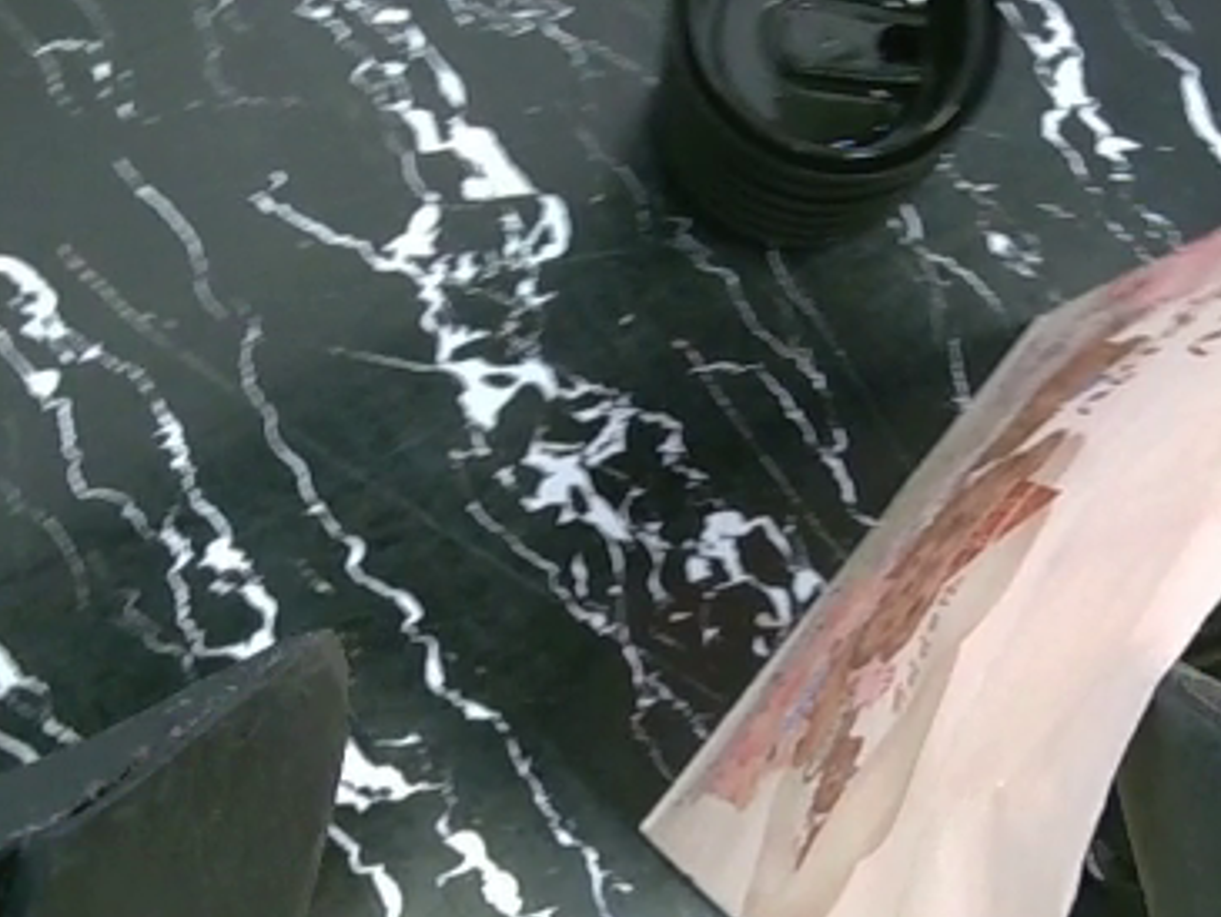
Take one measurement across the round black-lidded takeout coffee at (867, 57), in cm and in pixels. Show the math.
True size: about 8.5 cm
Edge pixels: (669, 29), (987, 74)
Apparent size = sqrt((987 - 669)^2 + (74 - 29)^2) = 321 px
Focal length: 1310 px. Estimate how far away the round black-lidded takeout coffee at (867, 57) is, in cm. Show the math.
Depth = focal length * true size / apparent size = 1310 * 8.5 / 321 = 34.7 cm
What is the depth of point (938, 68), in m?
0.36
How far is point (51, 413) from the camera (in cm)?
36.5
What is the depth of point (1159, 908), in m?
0.14
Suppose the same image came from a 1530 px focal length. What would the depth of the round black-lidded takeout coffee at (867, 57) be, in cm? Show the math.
Depth = focal length * true size / apparent size = 1530 * 8.5 / 321 = 40.5 cm
